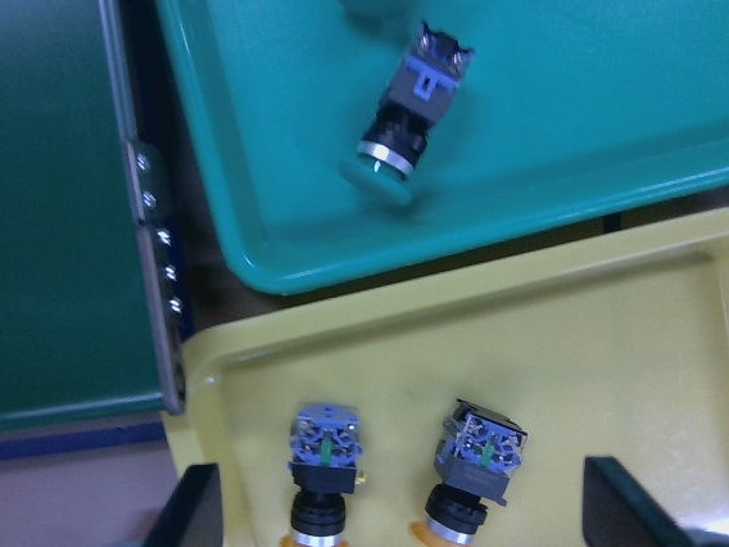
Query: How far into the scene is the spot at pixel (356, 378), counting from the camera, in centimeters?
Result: 32.0 cm
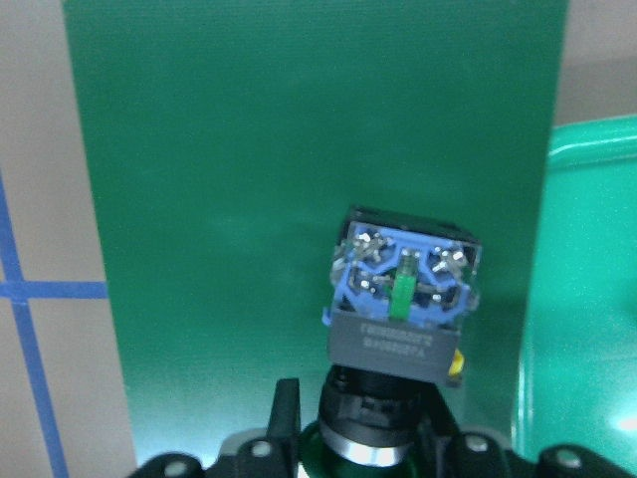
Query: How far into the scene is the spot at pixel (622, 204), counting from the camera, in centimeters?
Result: 21.5 cm
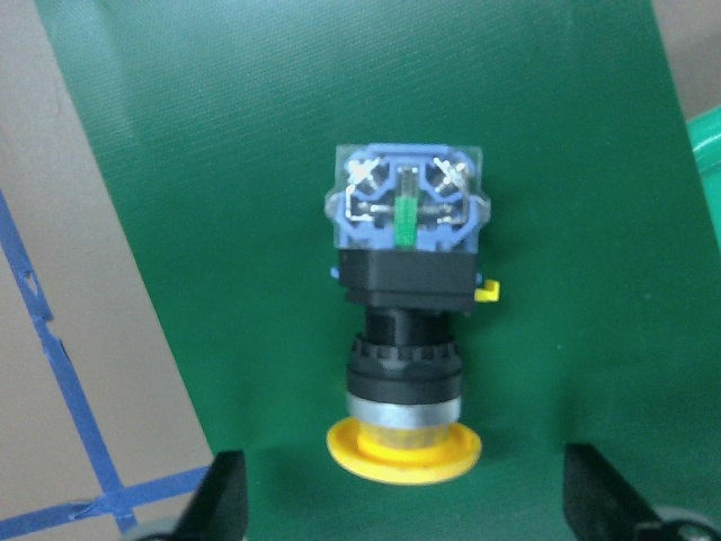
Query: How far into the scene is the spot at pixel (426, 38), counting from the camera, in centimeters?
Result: 13.8 cm
